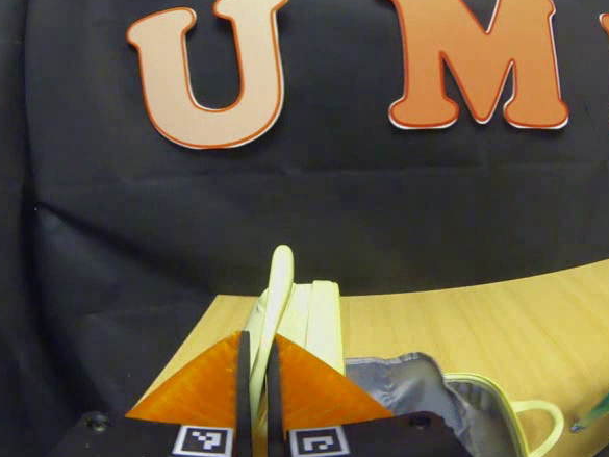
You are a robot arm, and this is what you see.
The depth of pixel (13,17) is 0.39 m.
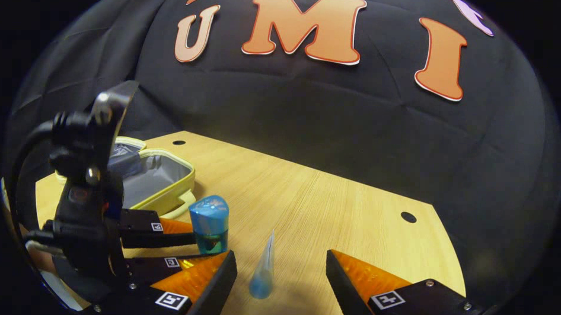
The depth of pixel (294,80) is 0.52 m.
